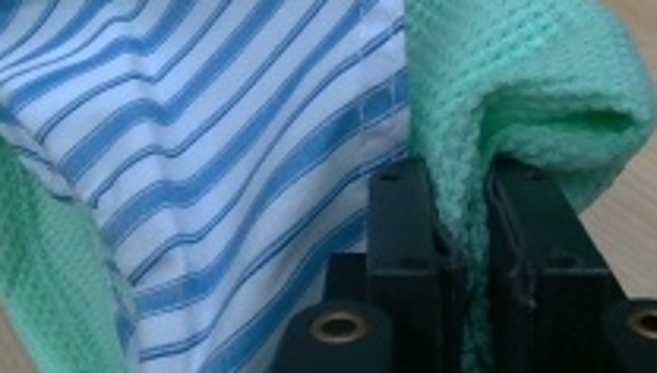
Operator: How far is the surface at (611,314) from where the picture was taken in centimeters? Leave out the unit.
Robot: 6.8
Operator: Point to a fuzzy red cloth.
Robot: not in this picture
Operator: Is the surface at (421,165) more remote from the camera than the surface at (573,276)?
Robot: yes
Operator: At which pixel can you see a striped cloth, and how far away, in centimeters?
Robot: (187,58), 12.0 cm
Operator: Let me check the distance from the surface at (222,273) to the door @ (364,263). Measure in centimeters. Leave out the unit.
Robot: not in view
